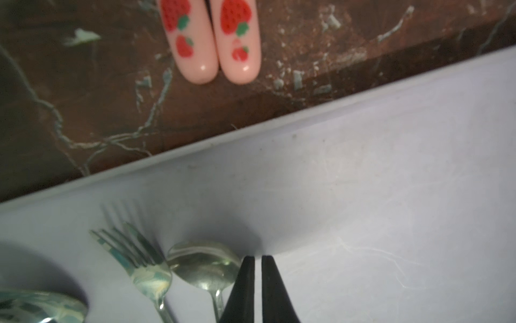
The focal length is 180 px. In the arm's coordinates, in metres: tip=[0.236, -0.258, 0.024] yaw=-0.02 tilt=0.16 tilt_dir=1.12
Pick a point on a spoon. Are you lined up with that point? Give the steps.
Spoon: pixel (203, 265)
Where the gripper would land: (256, 251)
Offset right in the image ≈ -0.028 m
Offset up in the image ≈ 0.001 m
Image right, in the arm's axes = (cos(yaw), sin(yaw)) = (cos(-0.02), sin(-0.02)) = (1.000, -0.020)
Image up, in the arm's axes = (-sin(yaw), cos(yaw)) = (0.020, 1.000)
Move = offset right * image right + offset up * image up = -0.028 * (1.000, -0.020) + 0.001 * (0.020, 1.000) = (-0.028, 0.002) m
Target = tip + move = (0.236, -0.258) + (-0.028, 0.002) = (0.208, -0.256) m
Length of the move = sqrt((-0.028)^2 + 0.002^2) = 0.028 m
Lined up (within 0.02 m)? 0.028 >= 0.02, so no
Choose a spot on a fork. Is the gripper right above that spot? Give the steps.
Fork: pixel (133, 252)
Where the gripper would land: (256, 251)
Offset right in the image ≈ -0.066 m
Offset up in the image ≈ 0.005 m
Image right, in the arm's axes = (cos(yaw), sin(yaw)) = (cos(-0.02), sin(-0.02)) = (1.000, -0.020)
Image up, in the arm's axes = (-sin(yaw), cos(yaw)) = (0.020, 1.000)
Move = offset right * image right + offset up * image up = -0.066 * (1.000, -0.020) + 0.005 * (0.020, 1.000) = (-0.066, 0.006) m
Target = tip + move = (0.236, -0.258) + (-0.066, 0.006) = (0.170, -0.252) m
Length of the move = sqrt((-0.066)^2 + 0.006^2) = 0.066 m
Lined up (within 0.02 m)? 0.066 >= 0.02, so no
